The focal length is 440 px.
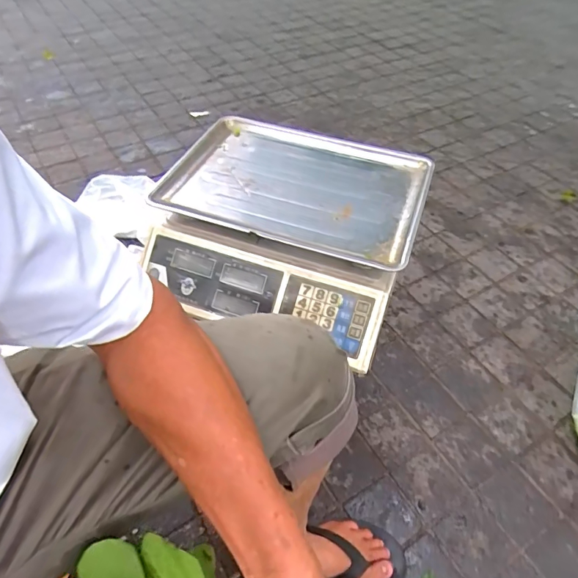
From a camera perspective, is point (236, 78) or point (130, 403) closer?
point (130, 403)

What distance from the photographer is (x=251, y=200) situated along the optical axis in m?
0.60

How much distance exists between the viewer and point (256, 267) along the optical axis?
1.818 ft

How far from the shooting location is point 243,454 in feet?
0.97

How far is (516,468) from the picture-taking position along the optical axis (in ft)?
2.66

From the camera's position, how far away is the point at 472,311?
1.05m

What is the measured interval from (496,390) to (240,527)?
31.27 inches

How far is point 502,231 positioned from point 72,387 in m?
1.19

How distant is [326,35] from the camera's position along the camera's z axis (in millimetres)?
2015

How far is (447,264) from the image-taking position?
3.793 ft

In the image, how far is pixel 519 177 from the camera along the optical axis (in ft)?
4.66

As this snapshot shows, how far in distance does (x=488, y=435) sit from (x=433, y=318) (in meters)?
0.28

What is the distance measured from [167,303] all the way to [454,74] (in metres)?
1.91

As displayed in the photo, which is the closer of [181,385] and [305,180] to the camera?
[181,385]

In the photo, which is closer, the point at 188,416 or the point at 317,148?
the point at 188,416

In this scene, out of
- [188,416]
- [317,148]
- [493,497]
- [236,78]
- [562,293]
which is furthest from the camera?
[236,78]

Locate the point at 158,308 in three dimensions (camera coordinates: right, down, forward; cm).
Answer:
(-9.8, 1.4, 33.1)

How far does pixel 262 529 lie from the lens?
0.27m

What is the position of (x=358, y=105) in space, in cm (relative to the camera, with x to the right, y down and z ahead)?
(26.3, -69.5, 168.7)

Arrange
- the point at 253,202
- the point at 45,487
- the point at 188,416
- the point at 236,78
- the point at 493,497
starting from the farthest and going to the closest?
the point at 236,78
the point at 493,497
the point at 253,202
the point at 45,487
the point at 188,416

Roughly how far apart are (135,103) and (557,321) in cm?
168.8

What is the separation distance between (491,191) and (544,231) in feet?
0.65

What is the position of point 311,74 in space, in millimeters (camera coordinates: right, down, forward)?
(95, -909, 1883)
